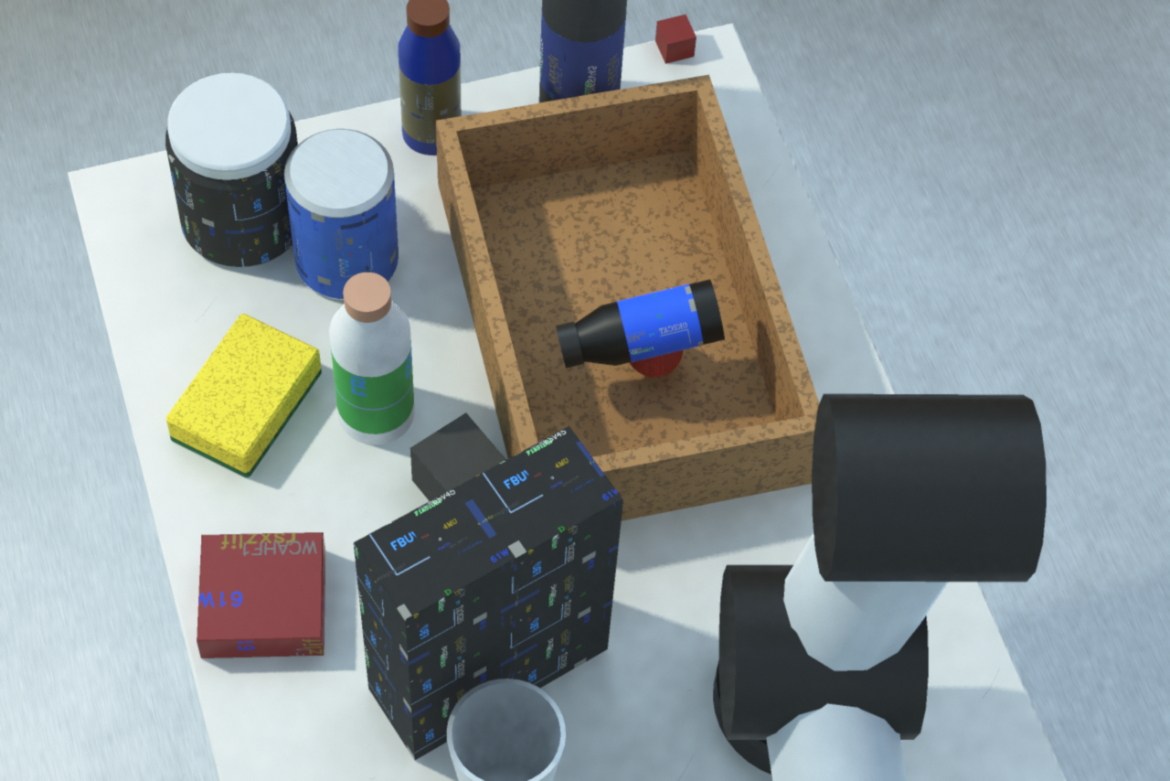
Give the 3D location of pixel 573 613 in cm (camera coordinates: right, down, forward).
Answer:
(-0.7, 13.8, 146.9)

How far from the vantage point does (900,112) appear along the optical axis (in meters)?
2.778

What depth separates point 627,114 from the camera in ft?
5.591

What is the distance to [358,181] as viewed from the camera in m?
1.604

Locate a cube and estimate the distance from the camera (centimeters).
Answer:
(452, 457), 157.1 centimeters

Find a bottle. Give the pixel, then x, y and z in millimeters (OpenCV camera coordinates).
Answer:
(428, 73), at (-110, -223, 1671)

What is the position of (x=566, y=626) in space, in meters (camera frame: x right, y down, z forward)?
(-0.012, 0.147, 1.480)

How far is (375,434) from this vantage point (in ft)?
5.296

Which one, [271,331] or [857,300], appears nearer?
[271,331]

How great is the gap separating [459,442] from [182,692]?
0.896 m

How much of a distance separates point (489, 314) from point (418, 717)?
0.952 feet

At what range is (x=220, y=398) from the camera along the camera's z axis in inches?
63.22

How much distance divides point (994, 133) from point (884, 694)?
5.614 ft

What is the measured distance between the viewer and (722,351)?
1.672 meters

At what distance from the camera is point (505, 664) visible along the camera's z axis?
1.469 m

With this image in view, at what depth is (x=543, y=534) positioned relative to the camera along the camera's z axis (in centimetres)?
136.2

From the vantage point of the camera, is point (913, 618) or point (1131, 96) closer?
point (913, 618)

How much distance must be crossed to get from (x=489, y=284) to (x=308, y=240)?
0.131 m

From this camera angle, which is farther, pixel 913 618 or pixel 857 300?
pixel 857 300
